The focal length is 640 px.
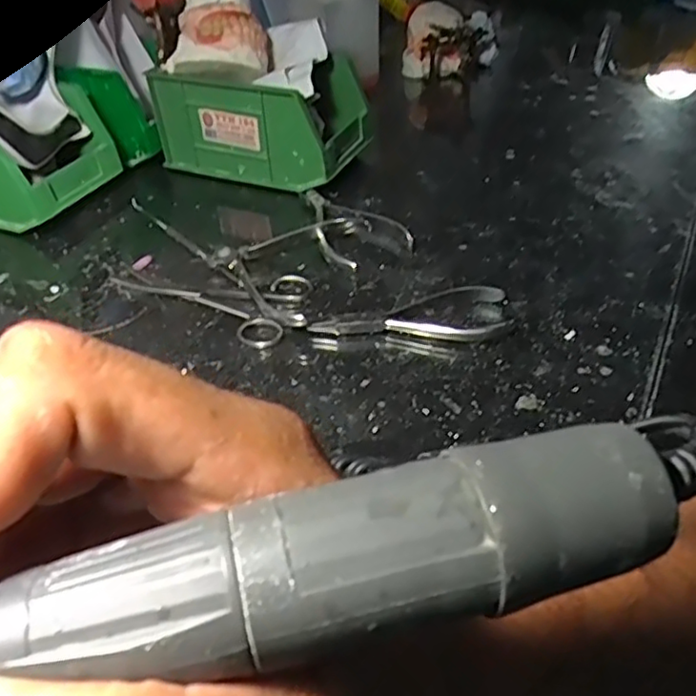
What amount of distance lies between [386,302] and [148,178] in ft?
0.96

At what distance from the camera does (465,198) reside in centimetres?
52.0

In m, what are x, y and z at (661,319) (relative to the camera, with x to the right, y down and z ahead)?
(0.198, -0.018, 0.405)

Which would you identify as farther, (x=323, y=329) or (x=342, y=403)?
(x=323, y=329)

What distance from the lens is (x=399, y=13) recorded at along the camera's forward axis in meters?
0.96

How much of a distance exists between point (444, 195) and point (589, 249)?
0.407ft

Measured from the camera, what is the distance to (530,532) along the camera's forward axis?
0.331 feet

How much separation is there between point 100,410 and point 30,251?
1.506 ft

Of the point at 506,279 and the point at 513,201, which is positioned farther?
the point at 513,201

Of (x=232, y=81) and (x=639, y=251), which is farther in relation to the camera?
(x=232, y=81)

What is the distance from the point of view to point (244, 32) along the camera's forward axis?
520mm

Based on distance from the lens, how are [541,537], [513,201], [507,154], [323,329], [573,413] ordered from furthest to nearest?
[507,154] → [513,201] → [323,329] → [573,413] → [541,537]

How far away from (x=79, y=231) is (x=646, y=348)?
16.90 inches

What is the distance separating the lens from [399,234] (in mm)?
487

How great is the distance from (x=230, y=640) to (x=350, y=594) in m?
0.02

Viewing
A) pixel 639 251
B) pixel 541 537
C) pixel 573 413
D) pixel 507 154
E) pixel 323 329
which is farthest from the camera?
pixel 507 154

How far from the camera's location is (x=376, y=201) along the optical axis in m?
0.54

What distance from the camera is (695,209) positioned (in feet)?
1.66

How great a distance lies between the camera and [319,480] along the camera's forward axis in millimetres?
122

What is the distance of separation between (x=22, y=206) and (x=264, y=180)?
0.640 feet

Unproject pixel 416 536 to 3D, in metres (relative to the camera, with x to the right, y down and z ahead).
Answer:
(0.011, 0.029, 0.100)

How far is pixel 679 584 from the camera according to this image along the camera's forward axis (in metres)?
0.19

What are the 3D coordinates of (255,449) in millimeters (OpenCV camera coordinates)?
(-17, 18, 115)
